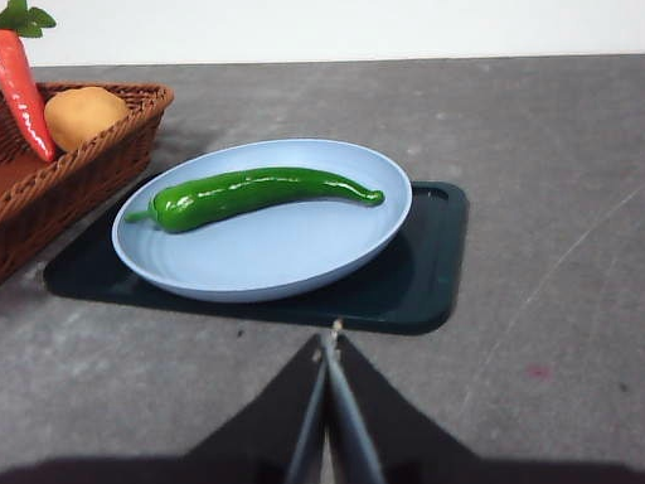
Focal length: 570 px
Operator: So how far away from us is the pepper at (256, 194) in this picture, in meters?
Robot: Around 0.406 m.
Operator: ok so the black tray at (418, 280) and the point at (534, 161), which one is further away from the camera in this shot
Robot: Probably the point at (534, 161).
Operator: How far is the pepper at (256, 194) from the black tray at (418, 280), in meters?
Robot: Around 0.138 m, point to point.
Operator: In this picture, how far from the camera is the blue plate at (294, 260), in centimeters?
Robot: I'd estimate 36.2 cm.
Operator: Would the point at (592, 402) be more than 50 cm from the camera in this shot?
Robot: no
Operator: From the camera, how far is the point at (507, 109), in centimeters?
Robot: Maybe 55.1 cm.
